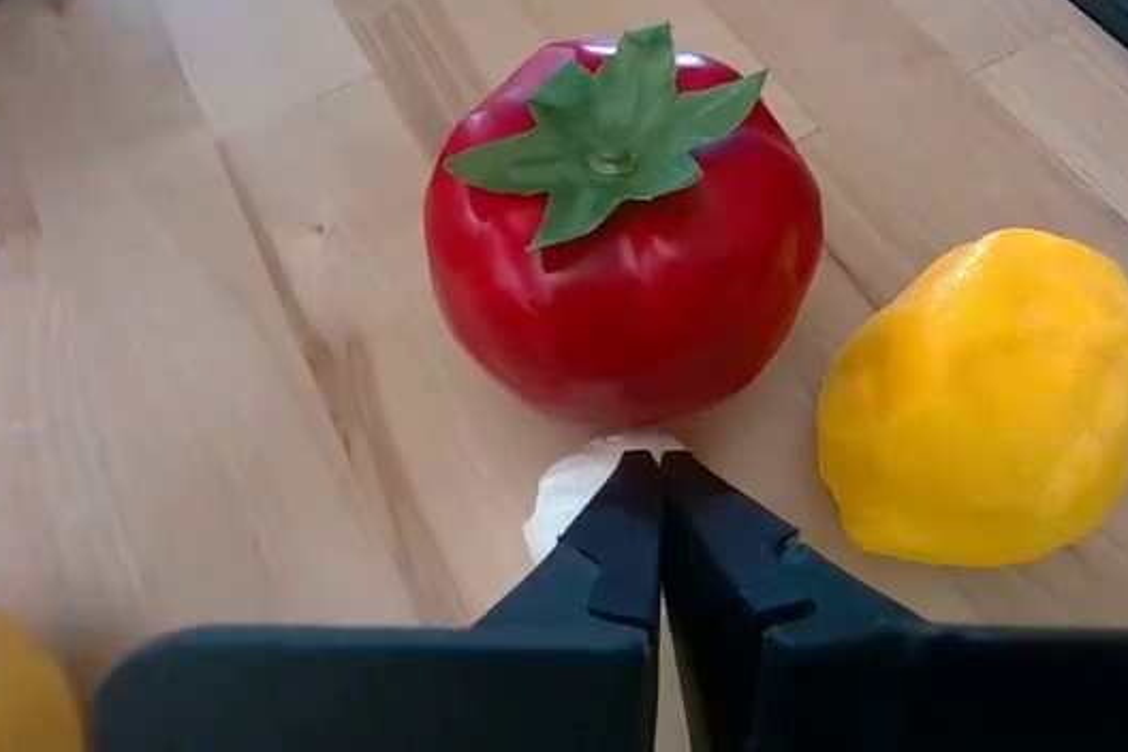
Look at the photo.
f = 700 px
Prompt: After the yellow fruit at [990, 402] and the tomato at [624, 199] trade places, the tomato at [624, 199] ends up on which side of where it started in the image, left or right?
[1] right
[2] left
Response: [1]

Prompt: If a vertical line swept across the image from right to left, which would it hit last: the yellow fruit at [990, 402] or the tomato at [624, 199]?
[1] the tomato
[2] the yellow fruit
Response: [1]

